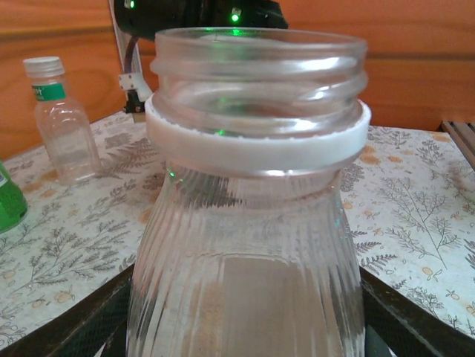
Is there more horizontal room between the white cap located at x=40, y=67 and the left edge of the photo than between it and the right edge?

no

Cutting away the image from the top down, is the green bottle located at x=13, y=206 gone before the white cap located at x=40, y=67?

no

With y growing downward, would a filter keeping objects whose y is greater than the y of the white cap located at x=40, y=67 keep the green bottle located at x=13, y=206?

yes

Poking the white cap located at x=40, y=67 so it moves away from the image's vertical centre line: left or right side?

right

Is the gripper's left side, from the camera's view, the side facing the small bottle located at x=61, y=117?

yes

